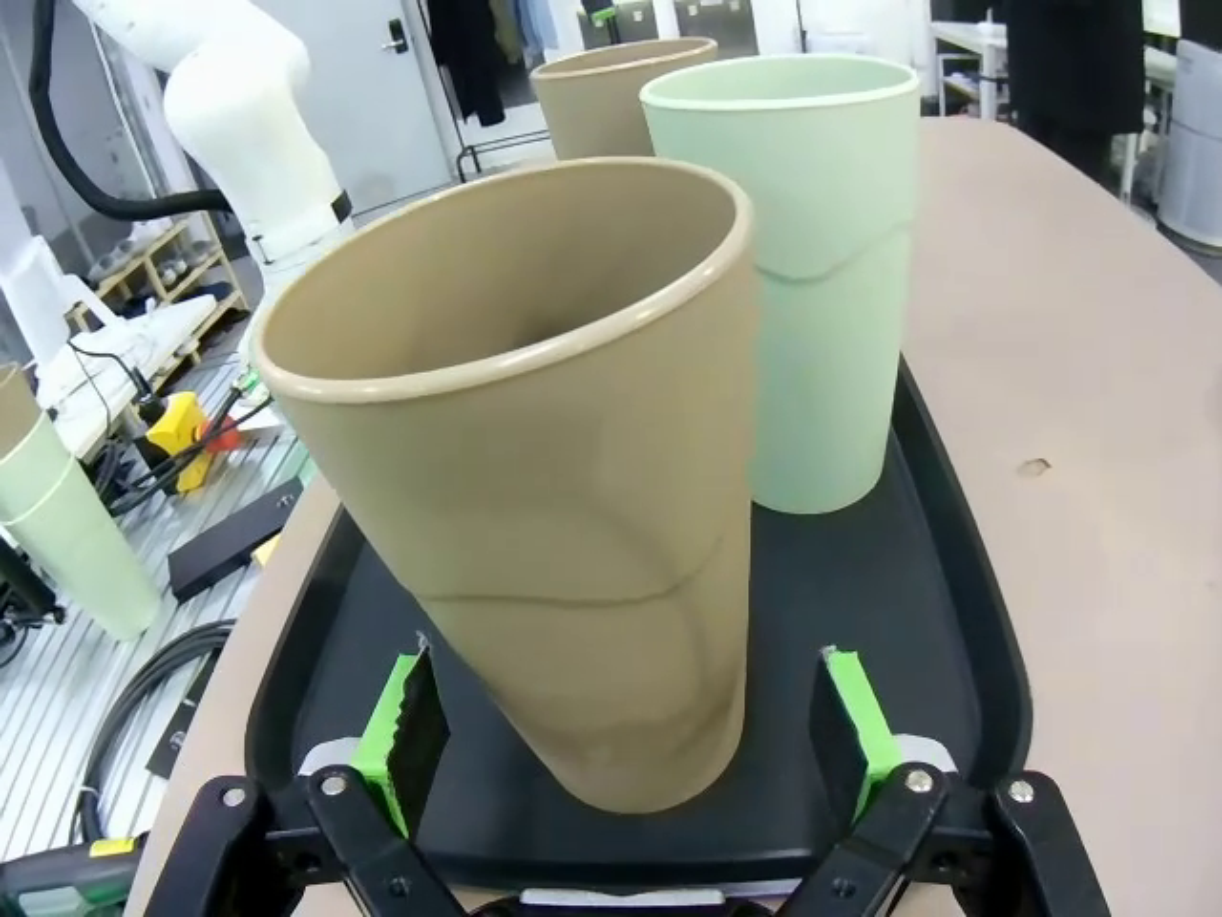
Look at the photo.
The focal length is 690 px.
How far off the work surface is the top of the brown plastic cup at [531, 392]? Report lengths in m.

0.159 meters.

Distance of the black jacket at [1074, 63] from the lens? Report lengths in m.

1.329 meters.

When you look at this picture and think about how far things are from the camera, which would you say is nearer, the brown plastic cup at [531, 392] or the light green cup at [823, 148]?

The brown plastic cup.

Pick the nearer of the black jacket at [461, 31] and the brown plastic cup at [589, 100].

The brown plastic cup.

